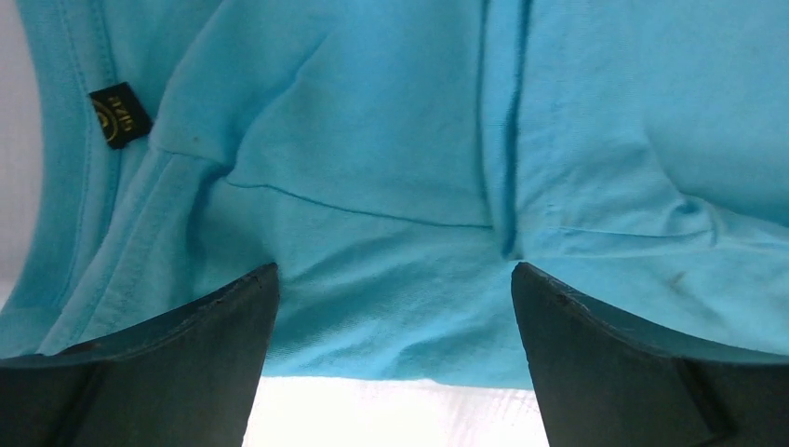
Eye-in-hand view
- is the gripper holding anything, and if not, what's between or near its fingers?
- nothing clearly gripped, just cloth near the fingers
- In which direction and by how much should the end effector translate sideways to align with the black neck label at (120, 115)? Reply in plain English.
- The left-right offset of the black neck label at (120, 115) with respect to the end effector is 3.4 inches left.
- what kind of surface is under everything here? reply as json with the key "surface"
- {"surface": "plain white or pale surface"}
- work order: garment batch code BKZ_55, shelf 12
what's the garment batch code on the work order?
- the garment batch code is BKZ_55.
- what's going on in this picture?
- a wrist or gripper camera looks down at a rumpled piece of clothing on a pale surface, with two dark gripper fingers at the bottom edge.
